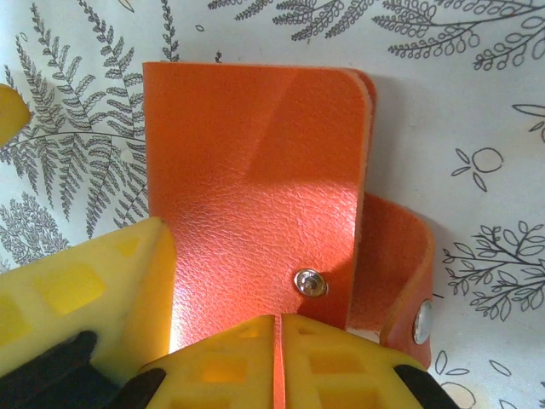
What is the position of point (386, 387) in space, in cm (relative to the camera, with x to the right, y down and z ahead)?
(1.9, 3.2, 5.7)

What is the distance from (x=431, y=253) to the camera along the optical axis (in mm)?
80

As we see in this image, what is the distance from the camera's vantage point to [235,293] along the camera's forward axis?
0.101 m

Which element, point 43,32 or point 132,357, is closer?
point 132,357

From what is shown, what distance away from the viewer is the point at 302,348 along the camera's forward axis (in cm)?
7.0

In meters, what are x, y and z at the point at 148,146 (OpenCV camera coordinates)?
(-0.040, -0.018, 0.105)

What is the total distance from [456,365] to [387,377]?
4.1 cm

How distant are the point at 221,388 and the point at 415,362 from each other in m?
0.038

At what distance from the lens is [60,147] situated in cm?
15.0

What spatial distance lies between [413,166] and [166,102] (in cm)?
7.0

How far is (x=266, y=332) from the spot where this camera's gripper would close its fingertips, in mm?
17

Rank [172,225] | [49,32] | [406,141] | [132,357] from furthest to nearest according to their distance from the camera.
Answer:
[49,32] > [172,225] > [406,141] > [132,357]

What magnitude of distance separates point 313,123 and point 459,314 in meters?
0.061

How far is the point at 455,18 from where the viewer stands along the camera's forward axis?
0.070 m

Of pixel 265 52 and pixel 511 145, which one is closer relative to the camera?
pixel 511 145

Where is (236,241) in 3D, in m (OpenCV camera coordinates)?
(-0.011, 0.011, 0.096)

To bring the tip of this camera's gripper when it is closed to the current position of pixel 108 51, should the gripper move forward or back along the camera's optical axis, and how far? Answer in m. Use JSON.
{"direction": "forward", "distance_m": 0.027}

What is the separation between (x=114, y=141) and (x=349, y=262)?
10.4 centimetres

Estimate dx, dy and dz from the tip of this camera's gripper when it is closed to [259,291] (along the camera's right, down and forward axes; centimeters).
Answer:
(-0.6, -1.0, 0.3)

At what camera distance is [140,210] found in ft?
0.438

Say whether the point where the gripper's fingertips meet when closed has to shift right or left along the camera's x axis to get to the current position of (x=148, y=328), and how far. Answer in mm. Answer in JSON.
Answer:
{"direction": "left", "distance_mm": 27}

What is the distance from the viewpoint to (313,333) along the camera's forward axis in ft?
0.256

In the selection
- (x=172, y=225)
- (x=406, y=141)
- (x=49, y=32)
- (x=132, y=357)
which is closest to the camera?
(x=132, y=357)

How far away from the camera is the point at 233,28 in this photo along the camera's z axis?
95mm

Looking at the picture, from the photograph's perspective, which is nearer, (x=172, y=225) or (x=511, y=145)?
(x=511, y=145)

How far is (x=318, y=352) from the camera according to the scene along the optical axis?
0.230 ft

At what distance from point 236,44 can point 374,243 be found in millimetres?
68
